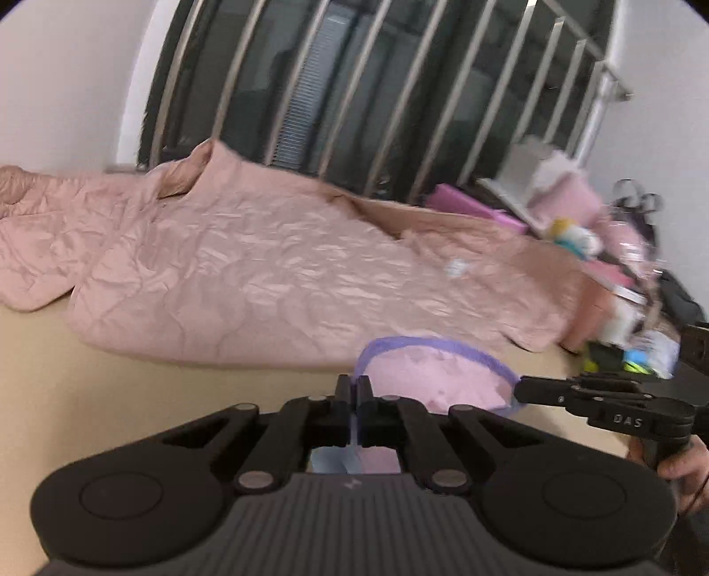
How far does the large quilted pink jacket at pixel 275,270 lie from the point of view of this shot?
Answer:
393 millimeters
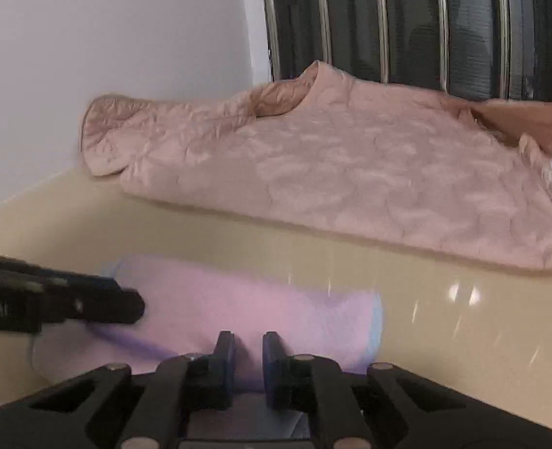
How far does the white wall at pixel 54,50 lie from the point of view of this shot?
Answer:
468 millimeters
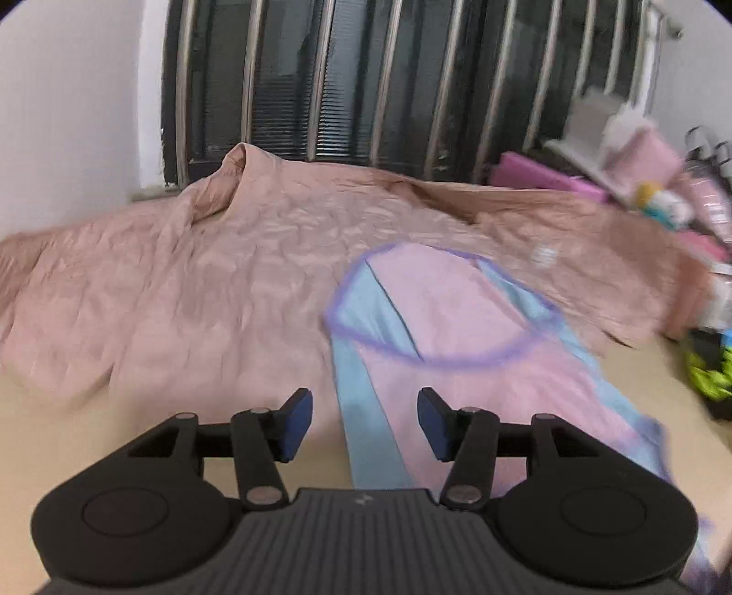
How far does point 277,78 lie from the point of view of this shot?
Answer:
559 millimeters
